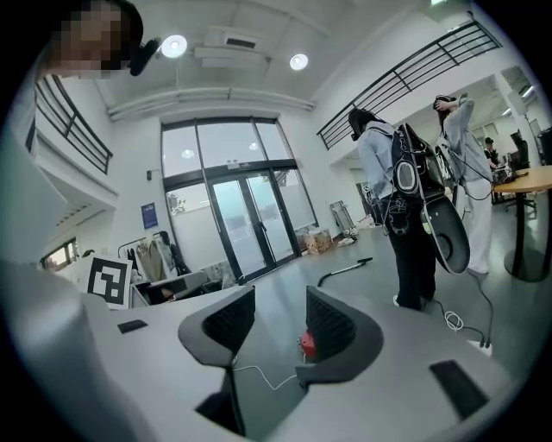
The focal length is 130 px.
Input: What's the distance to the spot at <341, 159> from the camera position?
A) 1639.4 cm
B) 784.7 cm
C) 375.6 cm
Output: C)
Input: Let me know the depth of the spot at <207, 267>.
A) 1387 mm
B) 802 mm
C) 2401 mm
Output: C)
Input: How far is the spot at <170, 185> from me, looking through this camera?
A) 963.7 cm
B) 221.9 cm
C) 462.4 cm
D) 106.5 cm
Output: B)
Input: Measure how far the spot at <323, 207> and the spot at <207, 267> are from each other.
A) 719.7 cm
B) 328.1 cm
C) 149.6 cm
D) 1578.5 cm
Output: B)
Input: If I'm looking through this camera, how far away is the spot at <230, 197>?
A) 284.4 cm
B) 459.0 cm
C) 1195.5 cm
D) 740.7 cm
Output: A)
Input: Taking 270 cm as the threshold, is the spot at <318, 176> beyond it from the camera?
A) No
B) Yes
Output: B)
